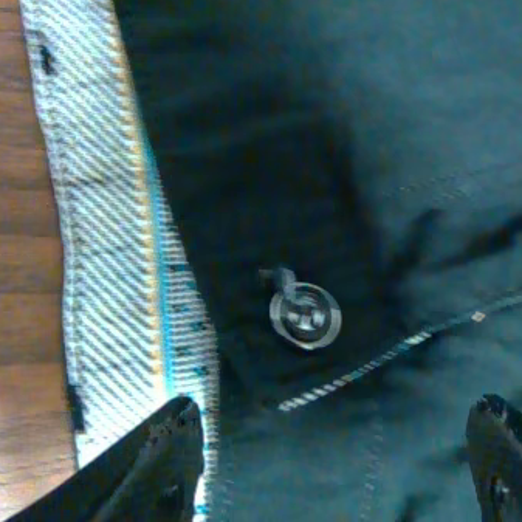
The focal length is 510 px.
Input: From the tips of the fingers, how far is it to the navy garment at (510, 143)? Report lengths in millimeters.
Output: Around 98 mm to the navy garment at (510, 143).
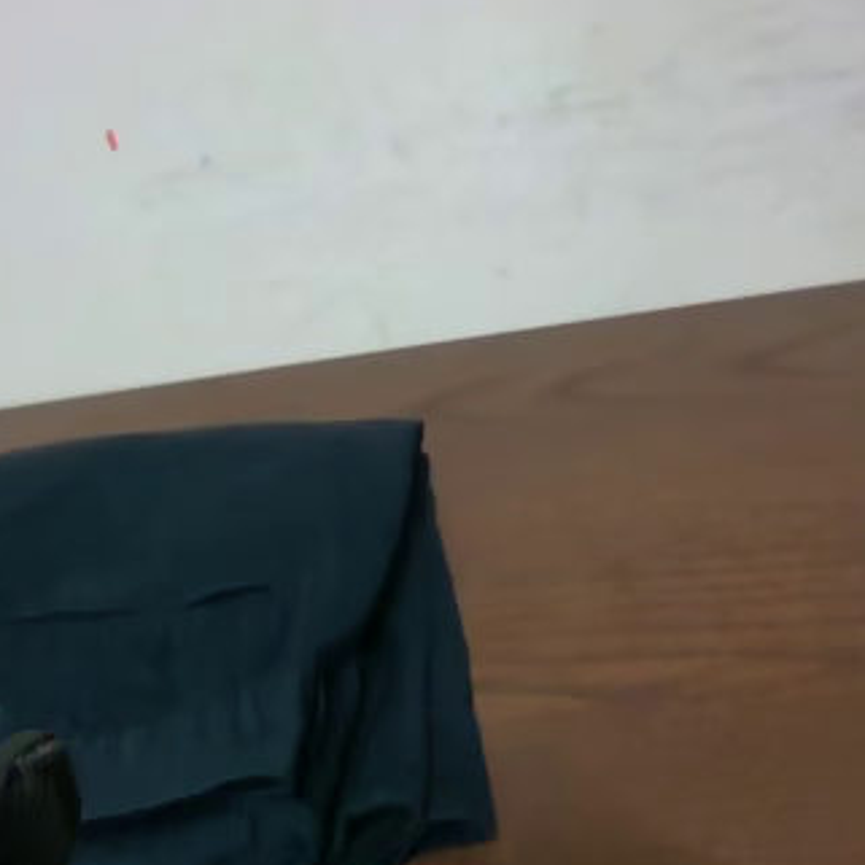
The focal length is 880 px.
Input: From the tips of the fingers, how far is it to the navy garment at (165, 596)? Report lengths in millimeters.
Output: Around 253 mm to the navy garment at (165, 596).
